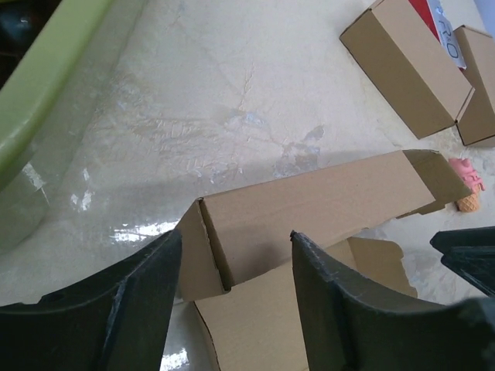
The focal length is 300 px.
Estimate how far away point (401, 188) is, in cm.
22.3
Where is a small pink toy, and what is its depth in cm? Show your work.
Position in the image: (468, 204)
Edge pixels: (464, 159), (472, 211)
Span in the image = √((472 − 464)² + (211 − 159)²) = 53 px
True span ≈ 7.1 cm
Depth = focal length × true span / span in the image = 300 × 7.1 / 53 = 40.2 cm
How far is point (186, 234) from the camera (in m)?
0.182
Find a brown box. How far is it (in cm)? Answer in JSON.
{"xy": [236, 231], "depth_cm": 15.6}
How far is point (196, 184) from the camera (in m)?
0.255
